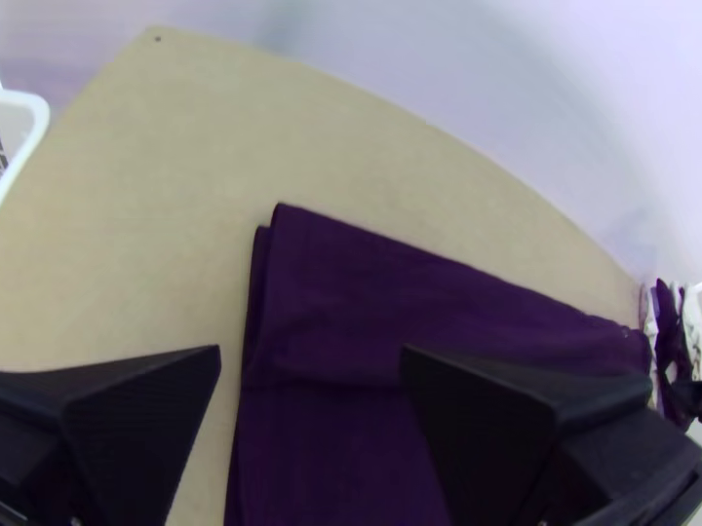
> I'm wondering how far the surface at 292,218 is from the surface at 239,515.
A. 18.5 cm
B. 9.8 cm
A. 18.5 cm
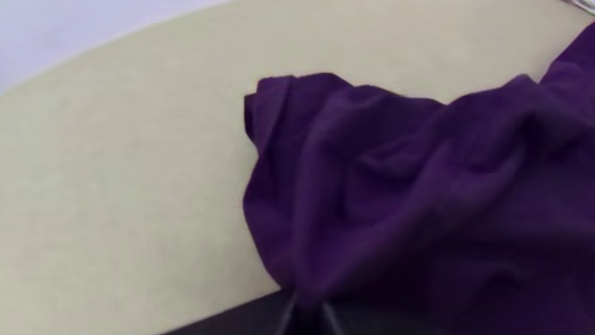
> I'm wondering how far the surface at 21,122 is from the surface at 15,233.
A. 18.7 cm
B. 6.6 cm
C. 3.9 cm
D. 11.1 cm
D. 11.1 cm
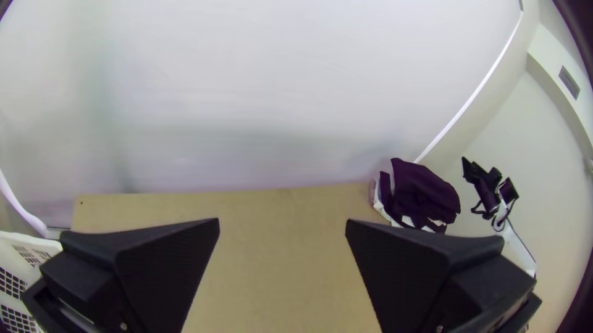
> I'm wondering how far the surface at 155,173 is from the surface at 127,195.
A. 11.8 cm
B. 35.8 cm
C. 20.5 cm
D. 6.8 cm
A. 11.8 cm
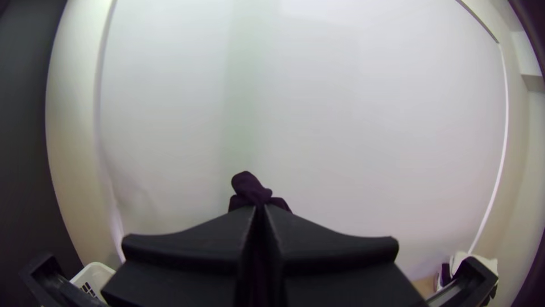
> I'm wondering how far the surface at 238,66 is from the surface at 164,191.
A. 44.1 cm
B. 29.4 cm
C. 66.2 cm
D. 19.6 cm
A. 44.1 cm
